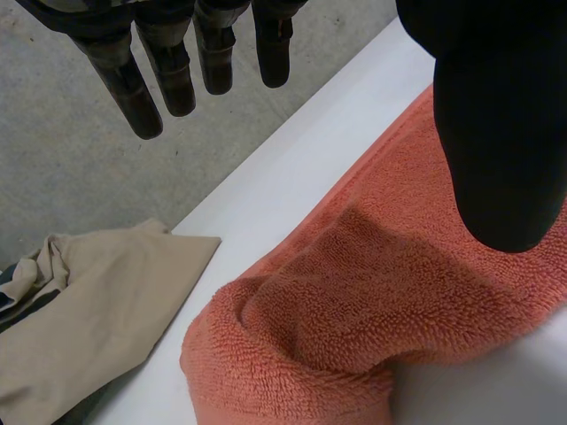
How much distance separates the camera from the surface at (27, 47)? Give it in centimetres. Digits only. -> 55
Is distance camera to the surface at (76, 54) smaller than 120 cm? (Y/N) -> Y
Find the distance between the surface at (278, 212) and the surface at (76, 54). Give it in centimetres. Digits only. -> 46
